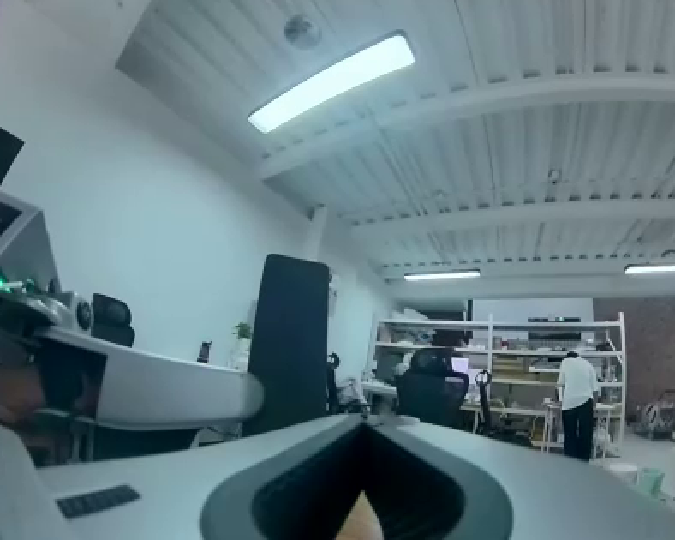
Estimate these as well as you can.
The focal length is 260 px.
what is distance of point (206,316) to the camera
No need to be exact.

Roughly 214 cm.

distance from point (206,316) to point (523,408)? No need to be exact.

Roughly 397 cm.

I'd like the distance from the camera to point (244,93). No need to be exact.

Roughly 191 cm.

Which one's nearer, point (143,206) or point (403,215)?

Point (143,206).

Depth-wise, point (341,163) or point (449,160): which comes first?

Point (449,160).

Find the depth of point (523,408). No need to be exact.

Roughly 270 cm.

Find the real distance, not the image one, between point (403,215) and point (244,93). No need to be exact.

Roughly 225 cm.

